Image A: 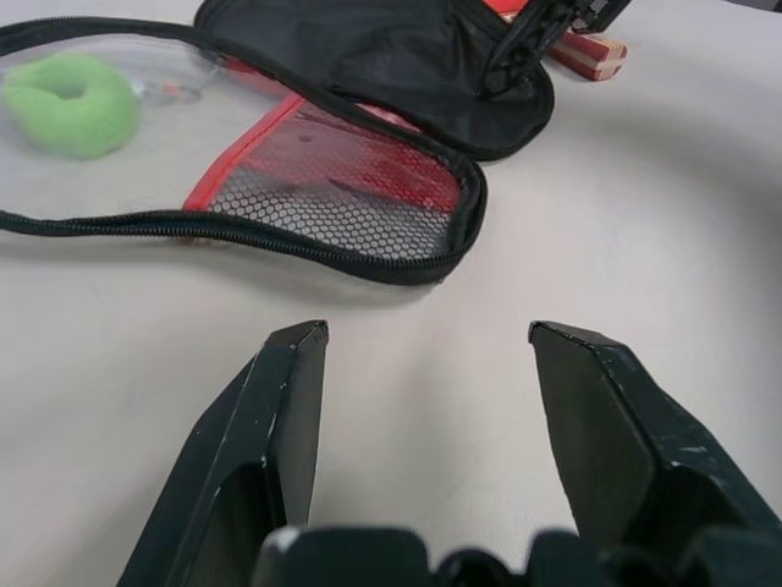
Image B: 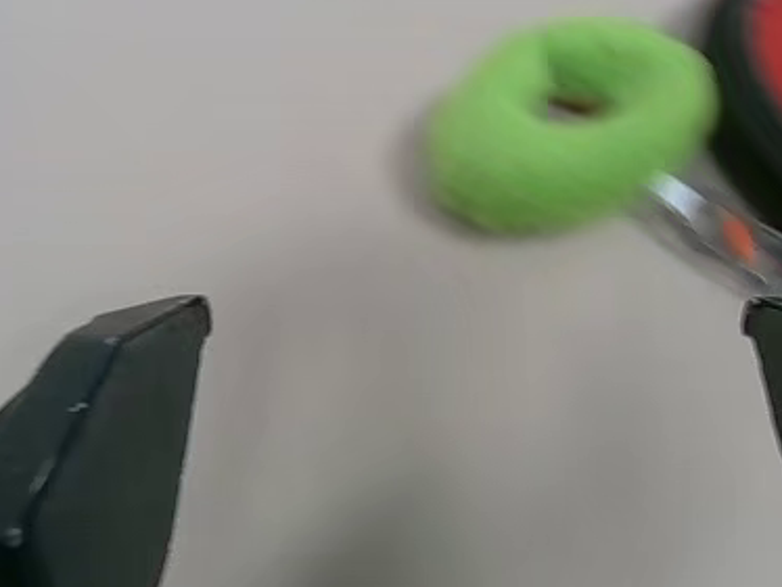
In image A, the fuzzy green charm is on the left.
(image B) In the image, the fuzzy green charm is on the right.
